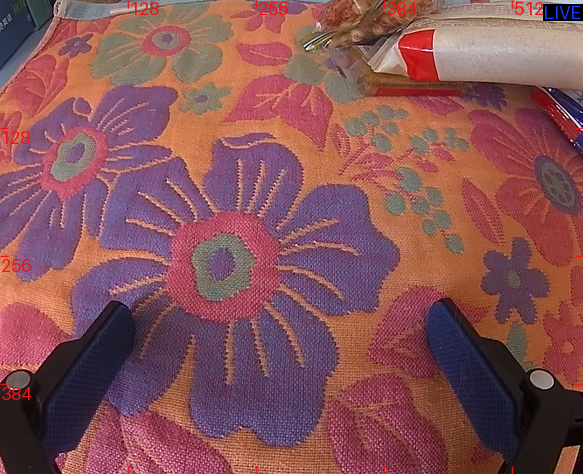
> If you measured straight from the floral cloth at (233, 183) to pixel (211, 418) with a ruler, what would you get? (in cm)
8.8 cm
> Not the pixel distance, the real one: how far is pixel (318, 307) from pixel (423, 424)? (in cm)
5.2 cm
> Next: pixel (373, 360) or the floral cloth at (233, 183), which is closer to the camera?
pixel (373, 360)
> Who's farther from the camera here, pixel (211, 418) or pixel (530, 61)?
pixel (530, 61)
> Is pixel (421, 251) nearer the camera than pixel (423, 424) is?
no
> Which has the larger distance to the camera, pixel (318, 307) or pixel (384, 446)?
pixel (318, 307)
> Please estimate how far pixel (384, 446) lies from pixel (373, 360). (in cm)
2.8 cm
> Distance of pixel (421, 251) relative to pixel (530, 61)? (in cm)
9.7 cm
